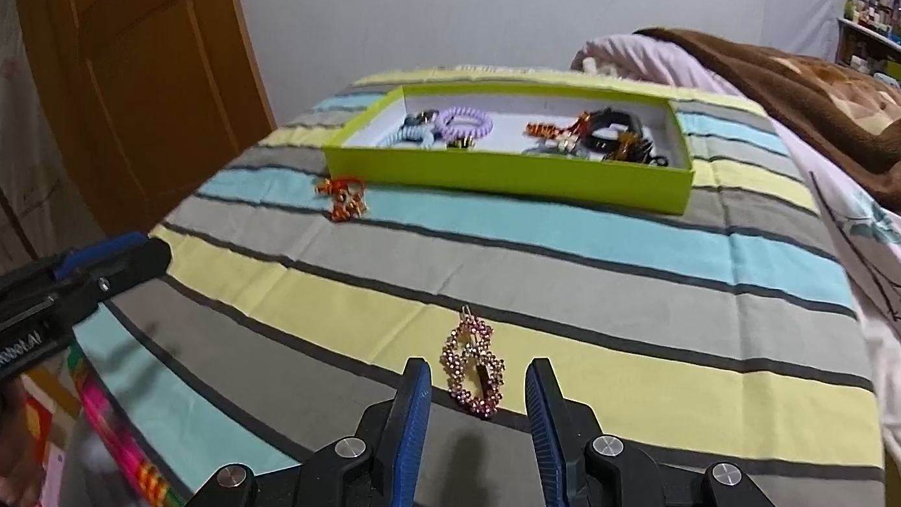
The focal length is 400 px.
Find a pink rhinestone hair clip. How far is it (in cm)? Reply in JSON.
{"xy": [465, 349], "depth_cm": 18.4}
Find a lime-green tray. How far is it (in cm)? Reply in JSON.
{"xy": [573, 179], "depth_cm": 24.9}
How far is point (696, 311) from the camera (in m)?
0.184
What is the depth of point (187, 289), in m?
0.238
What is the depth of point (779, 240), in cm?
20.8
